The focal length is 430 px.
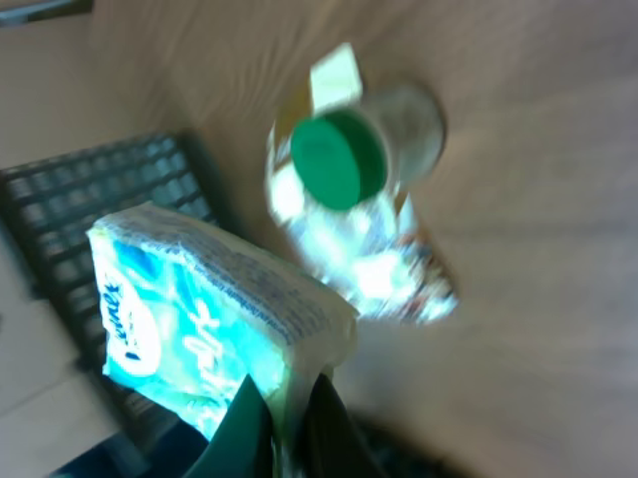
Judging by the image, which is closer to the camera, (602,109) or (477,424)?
(602,109)

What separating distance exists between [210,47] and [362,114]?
11.98 inches

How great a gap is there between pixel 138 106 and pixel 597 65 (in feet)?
2.478

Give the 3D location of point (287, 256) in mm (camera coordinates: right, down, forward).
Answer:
(-42, 24, 577)

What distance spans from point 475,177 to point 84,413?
88.2 cm

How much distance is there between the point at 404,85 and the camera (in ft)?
0.959

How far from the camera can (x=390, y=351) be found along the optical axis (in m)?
0.488

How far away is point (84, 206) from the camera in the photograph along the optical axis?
0.508 meters

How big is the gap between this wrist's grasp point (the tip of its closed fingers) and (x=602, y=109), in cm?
21.3

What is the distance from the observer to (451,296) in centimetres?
35.3

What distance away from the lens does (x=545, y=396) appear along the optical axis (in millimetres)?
337

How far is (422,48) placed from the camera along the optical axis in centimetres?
27.9

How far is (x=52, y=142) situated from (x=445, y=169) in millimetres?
811

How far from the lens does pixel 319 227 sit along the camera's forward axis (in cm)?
38.6

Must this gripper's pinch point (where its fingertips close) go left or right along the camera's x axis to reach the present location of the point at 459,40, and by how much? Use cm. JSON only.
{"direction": "right", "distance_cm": 8.7}

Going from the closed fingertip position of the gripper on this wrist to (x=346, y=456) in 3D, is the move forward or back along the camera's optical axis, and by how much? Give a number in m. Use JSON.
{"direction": "back", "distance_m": 0.035}

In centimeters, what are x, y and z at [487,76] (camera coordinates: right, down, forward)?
(9.8, -9.5, 25.4)

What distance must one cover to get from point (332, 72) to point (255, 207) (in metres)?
0.285

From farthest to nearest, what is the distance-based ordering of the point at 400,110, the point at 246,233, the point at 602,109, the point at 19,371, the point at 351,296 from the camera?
1. the point at 19,371
2. the point at 246,233
3. the point at 351,296
4. the point at 400,110
5. the point at 602,109

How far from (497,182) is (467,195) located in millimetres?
28

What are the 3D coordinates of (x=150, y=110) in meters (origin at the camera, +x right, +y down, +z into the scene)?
(-0.293, -0.224, 0.736)

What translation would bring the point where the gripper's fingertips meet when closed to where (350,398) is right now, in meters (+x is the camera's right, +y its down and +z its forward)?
(0.050, 0.202, 0.543)

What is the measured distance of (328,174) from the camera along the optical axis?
0.271 m

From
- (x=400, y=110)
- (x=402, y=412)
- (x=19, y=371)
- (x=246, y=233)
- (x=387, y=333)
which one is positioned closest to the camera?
(x=400, y=110)

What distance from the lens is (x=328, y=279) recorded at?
42.0 centimetres

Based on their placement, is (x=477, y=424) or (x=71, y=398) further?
(x=71, y=398)

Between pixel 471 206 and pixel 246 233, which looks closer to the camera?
pixel 471 206
